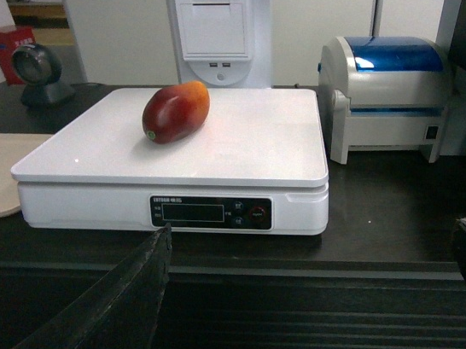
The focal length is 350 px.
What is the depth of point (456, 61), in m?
0.475
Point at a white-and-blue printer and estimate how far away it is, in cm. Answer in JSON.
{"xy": [389, 96], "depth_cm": 49.1}
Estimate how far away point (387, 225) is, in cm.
42.9
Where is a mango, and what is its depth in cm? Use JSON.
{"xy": [174, 112], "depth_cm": 40.2}
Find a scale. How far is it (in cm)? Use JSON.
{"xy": [244, 144], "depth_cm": 42.6}
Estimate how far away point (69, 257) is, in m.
0.386
